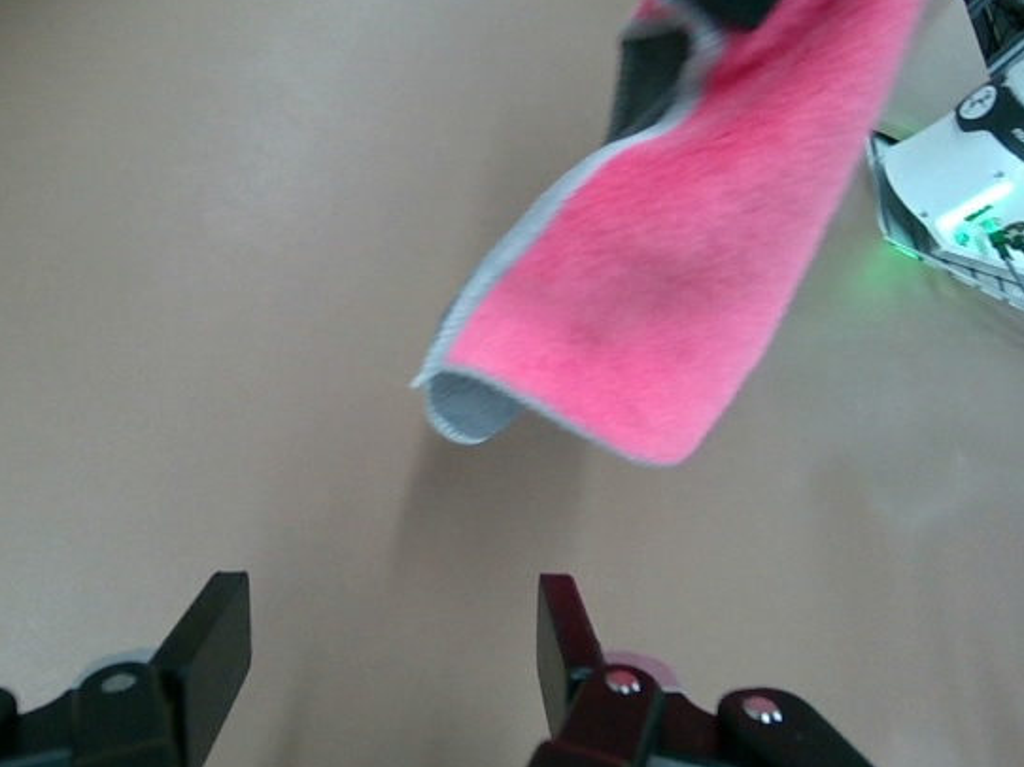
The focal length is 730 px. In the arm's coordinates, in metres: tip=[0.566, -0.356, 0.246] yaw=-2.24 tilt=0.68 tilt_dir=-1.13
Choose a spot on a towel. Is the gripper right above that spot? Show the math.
Towel: pixel (620, 312)
Going straight down, the gripper lands at: (261, 682)
Gap right in the picture ~ 0.055 m
Gap up in the picture ~ 0.072 m
Picture right, in the arm's axes = (cos(yaw), sin(yaw)) = (cos(-2.24), sin(-2.24)) = (-0.620, -0.784)
Picture up, in the arm's axes = (-sin(yaw), cos(yaw)) = (0.784, -0.620)
Move = gap right * picture right + gap up * picture up = 0.055 * (-0.620, -0.784) + 0.072 * (0.784, -0.620) = (0.022, -0.088) m
Target = tip + move = (0.566, -0.356) + (0.022, -0.088) = (0.588, -0.444) m
Length of the move = sqrt(0.022**2 + (-0.088)**2) = 0.091 m
Lined up (within 0.02 m)? 0.091 >= 0.02, so no
